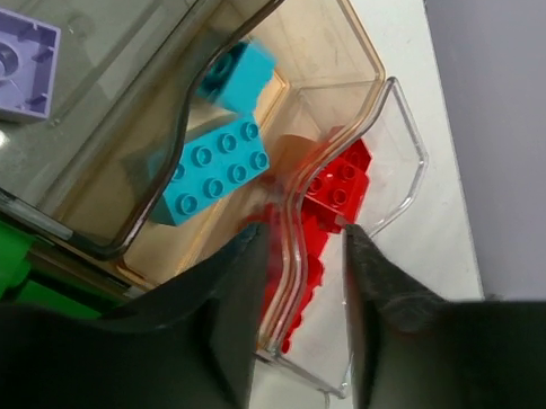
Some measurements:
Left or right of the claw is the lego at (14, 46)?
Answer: left
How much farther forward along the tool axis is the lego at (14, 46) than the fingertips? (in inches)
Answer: 1.5
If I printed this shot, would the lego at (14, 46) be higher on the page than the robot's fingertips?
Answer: yes
